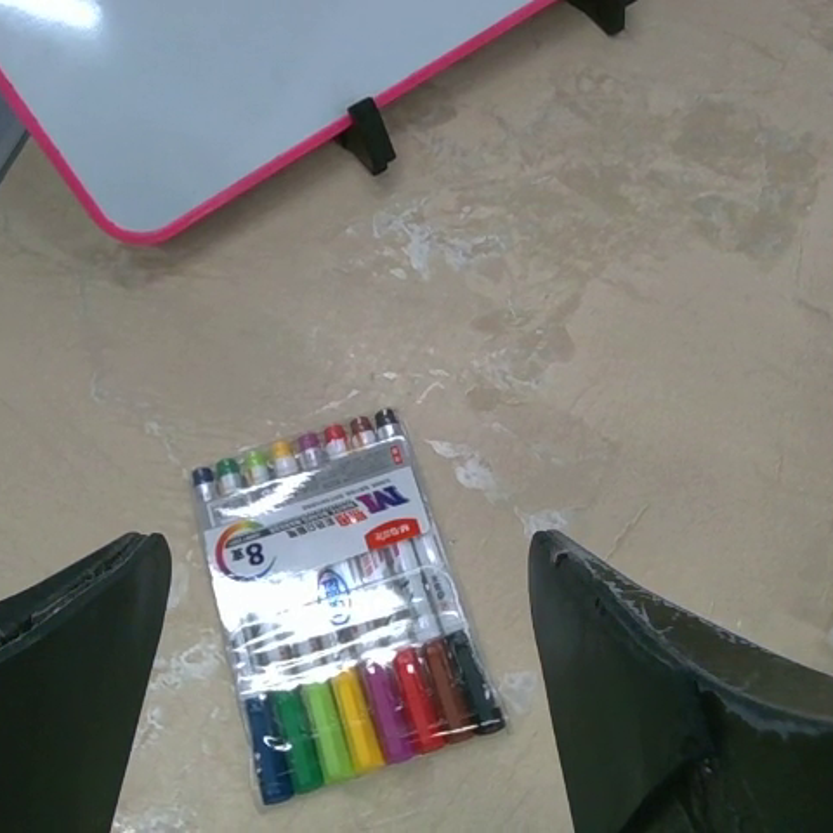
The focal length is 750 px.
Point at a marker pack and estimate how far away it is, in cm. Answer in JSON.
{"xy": [365, 693], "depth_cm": 29.7}
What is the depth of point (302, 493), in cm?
32.1
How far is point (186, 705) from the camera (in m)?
0.310
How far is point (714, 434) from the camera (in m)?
0.330
